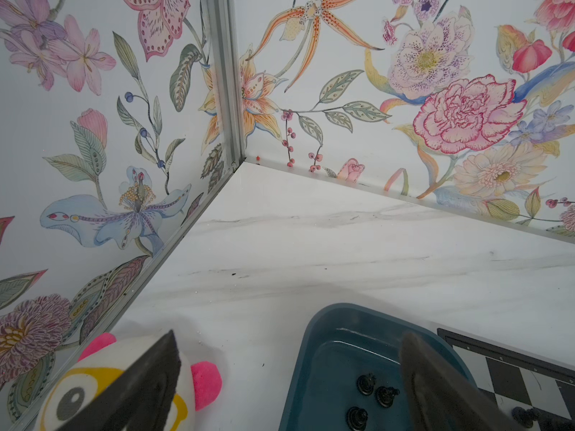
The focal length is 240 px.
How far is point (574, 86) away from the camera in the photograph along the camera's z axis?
0.356 metres

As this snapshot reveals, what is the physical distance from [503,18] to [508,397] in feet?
1.487

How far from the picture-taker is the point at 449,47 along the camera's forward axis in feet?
1.217

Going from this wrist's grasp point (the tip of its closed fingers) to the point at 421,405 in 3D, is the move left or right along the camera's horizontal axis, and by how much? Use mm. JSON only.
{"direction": "right", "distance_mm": 45}

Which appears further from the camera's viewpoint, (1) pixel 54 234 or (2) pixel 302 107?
(2) pixel 302 107

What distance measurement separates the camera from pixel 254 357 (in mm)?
291

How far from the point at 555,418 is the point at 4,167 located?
1.889 feet

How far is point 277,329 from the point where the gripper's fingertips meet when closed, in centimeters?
23.5

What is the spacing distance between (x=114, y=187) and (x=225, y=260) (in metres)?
0.178

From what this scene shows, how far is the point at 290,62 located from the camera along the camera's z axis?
449 millimetres

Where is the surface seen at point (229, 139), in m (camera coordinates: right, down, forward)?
(-0.136, -0.166, 0.561)

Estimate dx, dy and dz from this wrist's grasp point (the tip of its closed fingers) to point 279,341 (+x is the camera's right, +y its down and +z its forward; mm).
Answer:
(-10, 97, 209)

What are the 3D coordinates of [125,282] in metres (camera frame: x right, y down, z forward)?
(-0.257, 0.099, 0.390)

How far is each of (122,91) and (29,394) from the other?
1.159 ft

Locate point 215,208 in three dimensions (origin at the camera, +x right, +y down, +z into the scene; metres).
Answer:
(-0.135, -0.013, 0.453)

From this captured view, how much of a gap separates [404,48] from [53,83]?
1.532 ft

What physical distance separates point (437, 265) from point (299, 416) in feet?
0.973

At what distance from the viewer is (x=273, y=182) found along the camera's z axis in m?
0.517

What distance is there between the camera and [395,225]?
450 mm

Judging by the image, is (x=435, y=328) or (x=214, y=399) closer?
(x=214, y=399)

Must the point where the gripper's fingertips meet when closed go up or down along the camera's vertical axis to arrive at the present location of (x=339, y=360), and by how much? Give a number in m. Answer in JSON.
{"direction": "down", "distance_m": 0.110}

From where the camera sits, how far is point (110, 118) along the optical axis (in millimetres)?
298

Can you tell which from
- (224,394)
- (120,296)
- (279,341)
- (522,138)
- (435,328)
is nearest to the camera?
(224,394)

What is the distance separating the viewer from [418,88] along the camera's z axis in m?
0.415

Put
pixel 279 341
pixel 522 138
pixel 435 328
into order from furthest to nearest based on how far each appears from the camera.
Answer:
pixel 522 138 → pixel 435 328 → pixel 279 341

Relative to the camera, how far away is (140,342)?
233 mm

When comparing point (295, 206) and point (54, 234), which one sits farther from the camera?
point (295, 206)
